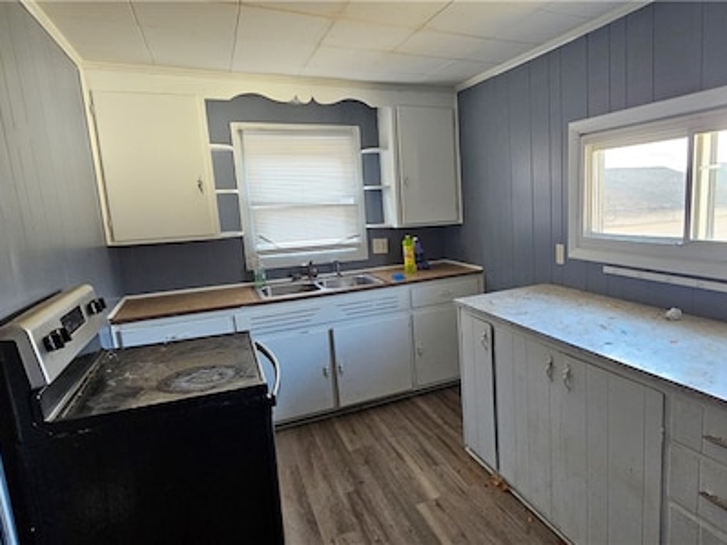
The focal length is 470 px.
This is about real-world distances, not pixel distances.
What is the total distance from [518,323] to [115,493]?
56.0 inches

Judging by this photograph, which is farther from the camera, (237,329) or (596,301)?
(237,329)

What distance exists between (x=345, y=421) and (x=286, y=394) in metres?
0.41

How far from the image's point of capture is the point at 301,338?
295 centimetres

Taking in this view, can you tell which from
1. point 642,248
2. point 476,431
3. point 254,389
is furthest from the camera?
point 476,431

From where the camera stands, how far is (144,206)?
114 inches

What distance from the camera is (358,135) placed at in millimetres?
3457

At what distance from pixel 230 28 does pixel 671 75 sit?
193cm

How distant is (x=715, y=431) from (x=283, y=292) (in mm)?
2636

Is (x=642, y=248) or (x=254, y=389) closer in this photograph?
(x=254, y=389)

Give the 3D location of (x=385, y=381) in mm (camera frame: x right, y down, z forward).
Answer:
(169, 734, 3155)

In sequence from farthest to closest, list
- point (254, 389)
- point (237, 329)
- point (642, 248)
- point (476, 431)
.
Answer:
point (237, 329), point (476, 431), point (642, 248), point (254, 389)

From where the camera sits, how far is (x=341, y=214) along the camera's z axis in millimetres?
3548

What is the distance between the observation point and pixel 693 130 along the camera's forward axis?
5.62 feet

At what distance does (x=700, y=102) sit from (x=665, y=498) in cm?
144

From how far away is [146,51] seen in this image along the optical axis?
258 centimetres

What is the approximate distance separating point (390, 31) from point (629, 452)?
2048 mm

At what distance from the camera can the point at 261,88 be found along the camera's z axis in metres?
3.04

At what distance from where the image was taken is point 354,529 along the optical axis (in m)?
2.04

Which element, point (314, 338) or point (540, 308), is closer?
point (540, 308)

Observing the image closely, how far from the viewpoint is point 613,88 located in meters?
2.03

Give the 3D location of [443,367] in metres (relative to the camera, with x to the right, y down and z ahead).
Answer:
(0.59, 0.68, 3.29)

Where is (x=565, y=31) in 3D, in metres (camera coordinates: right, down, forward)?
(1.01, -1.19, 2.19)
